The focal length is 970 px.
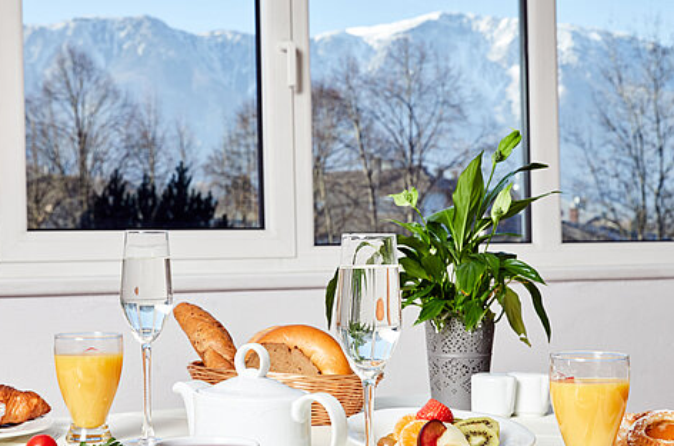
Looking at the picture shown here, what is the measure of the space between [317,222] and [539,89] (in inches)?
30.0

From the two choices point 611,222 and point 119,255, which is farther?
point 611,222

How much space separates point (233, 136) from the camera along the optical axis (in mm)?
2620

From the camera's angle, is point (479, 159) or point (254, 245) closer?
point (479, 159)

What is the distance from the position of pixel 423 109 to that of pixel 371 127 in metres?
0.17

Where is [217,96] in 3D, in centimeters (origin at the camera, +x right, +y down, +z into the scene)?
(-32, -34, 262)

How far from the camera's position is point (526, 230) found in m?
2.81

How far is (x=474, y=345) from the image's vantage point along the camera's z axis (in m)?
1.49

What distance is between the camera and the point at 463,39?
9.35 feet

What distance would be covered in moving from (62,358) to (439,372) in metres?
0.57

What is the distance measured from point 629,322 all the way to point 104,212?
58.9 inches

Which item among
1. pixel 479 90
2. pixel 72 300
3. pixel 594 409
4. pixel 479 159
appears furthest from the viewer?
pixel 479 90

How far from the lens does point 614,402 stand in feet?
3.34

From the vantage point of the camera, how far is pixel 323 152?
2.70 meters

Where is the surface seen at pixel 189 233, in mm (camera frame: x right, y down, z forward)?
(-382, 28, 2516)

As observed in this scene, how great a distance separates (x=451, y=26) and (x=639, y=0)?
24.9 inches

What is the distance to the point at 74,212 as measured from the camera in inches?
97.6

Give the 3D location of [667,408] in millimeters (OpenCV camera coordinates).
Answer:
(959, 536, 2771)

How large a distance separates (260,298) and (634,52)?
1.44 m

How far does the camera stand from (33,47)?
97.5 inches

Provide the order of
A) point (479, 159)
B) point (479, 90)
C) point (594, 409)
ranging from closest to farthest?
point (594, 409) < point (479, 159) < point (479, 90)

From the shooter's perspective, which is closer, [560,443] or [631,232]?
[560,443]

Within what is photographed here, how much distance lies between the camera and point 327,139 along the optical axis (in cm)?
270
